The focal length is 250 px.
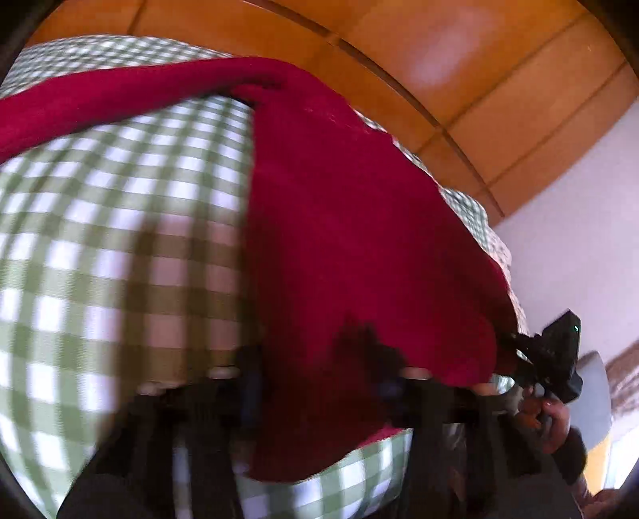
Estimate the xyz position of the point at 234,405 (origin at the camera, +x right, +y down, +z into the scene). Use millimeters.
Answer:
(-27, 42, 63)

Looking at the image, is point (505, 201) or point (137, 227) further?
point (505, 201)

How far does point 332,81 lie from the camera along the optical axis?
406mm

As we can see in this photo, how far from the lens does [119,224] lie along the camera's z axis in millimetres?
90

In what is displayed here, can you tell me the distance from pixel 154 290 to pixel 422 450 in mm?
114

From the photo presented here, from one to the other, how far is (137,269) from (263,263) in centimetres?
6.4

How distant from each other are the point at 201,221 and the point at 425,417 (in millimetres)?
134

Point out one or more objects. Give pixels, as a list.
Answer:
- dark red garment (358,207)
- white wall (578,219)

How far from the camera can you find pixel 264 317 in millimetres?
109

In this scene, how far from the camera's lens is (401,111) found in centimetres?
49.4

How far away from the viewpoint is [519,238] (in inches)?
35.73

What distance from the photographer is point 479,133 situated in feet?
1.808

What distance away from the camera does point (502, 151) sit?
60.9cm

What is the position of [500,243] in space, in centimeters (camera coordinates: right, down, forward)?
(77.6, -10.5, 85.6)

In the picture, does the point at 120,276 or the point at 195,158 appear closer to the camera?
the point at 120,276

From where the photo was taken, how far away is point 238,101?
8.77 inches

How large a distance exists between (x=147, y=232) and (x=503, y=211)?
1278 millimetres

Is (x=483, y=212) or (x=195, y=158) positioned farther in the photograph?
(x=483, y=212)
